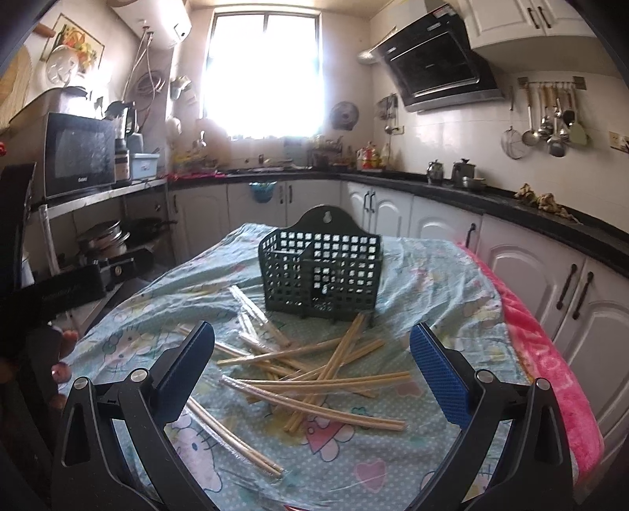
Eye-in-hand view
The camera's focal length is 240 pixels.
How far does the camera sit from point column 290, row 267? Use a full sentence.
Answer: Measured from the camera, point column 290, row 267 is 0.343 m away.
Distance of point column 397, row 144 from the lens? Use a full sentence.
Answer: The camera sees point column 397, row 144 at a depth of 1.808 m.
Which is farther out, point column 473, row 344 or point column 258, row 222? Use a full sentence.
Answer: When point column 473, row 344 and point column 258, row 222 are compared by camera distance, the farther is point column 258, row 222.
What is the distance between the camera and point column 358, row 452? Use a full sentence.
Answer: The distance from the camera to point column 358, row 452 is 0.162 m.
